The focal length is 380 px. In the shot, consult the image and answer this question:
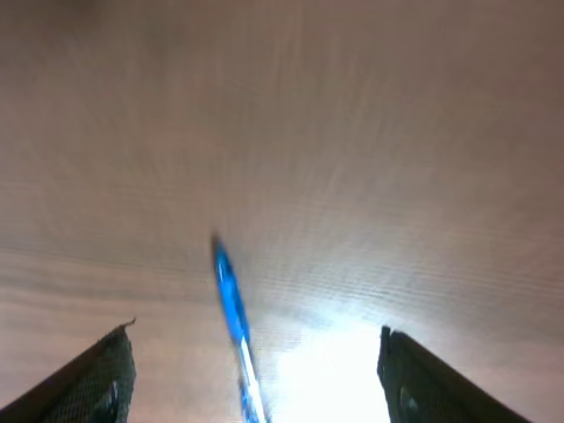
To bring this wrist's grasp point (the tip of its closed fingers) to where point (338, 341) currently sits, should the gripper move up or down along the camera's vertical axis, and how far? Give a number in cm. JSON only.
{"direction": "down", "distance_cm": 4.2}

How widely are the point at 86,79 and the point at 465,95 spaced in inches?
7.52

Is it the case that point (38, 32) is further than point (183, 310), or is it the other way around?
point (183, 310)

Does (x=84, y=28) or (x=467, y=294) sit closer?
(x=84, y=28)

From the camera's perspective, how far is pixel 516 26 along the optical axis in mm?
198

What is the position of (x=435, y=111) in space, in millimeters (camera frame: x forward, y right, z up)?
(202, 79, 52)

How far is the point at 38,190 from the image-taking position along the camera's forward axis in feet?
0.606

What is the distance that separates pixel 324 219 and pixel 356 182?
2.6cm

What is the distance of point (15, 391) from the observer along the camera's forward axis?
207 millimetres

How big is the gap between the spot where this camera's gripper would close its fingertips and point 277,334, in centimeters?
13.0

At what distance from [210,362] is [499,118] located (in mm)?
209

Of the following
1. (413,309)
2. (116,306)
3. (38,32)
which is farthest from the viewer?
(413,309)

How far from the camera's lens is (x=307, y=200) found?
0.670 feet

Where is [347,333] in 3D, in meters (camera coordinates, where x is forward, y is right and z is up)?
(0.226, 0.038, -0.071)

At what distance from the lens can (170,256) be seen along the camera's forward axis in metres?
0.201

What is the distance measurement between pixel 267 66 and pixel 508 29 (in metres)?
0.124

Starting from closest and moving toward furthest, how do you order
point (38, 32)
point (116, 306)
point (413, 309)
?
point (38, 32), point (116, 306), point (413, 309)

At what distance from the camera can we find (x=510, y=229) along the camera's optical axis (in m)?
0.224

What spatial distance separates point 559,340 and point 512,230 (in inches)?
3.28

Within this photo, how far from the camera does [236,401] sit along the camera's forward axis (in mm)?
227

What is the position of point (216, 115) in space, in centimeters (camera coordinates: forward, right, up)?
(18.8, -3.3, 4.8)

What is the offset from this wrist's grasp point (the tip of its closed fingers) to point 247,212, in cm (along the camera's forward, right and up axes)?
(10.7, -1.3, 3.4)

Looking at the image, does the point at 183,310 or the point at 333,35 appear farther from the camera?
the point at 183,310

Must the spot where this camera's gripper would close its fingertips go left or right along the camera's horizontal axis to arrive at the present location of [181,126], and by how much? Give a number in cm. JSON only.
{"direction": "left", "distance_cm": 4.4}

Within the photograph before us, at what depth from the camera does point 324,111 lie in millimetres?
195

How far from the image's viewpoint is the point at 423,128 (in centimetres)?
20.4

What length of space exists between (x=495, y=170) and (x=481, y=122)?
28mm
